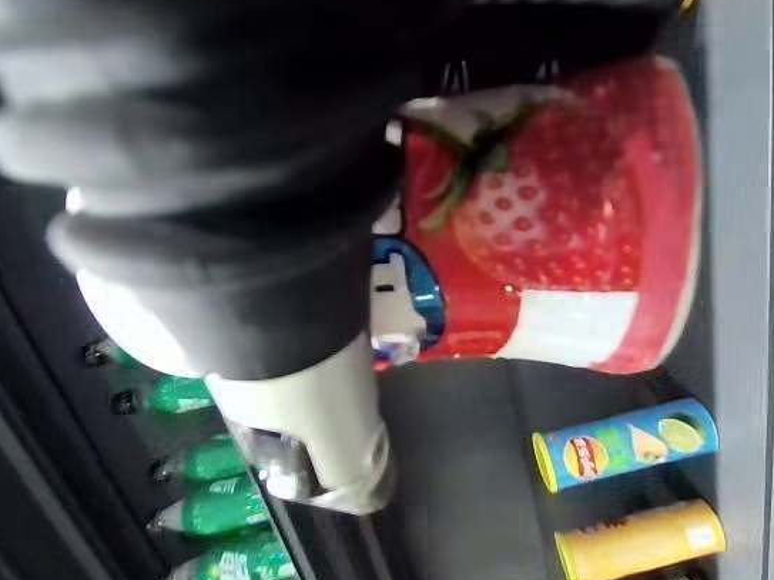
Q1. How long is it, the can seen at x=673, y=432? Reply in plain English.
A1. I'd guess 203 millimeters.

